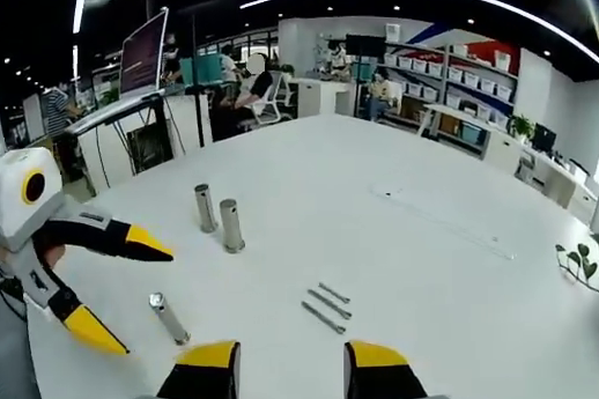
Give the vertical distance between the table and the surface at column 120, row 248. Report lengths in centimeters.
8.0 cm.
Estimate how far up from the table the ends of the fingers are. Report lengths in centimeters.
7.6 cm.
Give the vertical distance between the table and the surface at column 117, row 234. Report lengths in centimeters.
8.9 cm.
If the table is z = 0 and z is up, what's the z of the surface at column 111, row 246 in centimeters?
8.3 cm.
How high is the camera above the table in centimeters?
20.4 cm.
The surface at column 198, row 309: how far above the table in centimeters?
0.0 cm.
